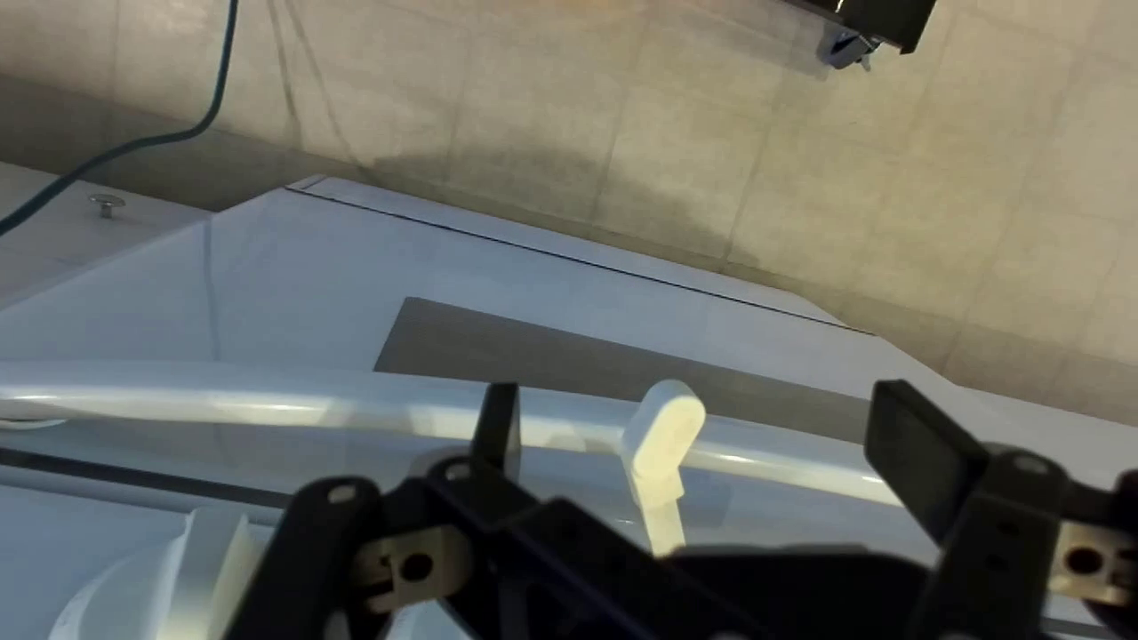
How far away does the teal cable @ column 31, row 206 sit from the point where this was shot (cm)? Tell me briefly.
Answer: I'd estimate 49.0 cm.
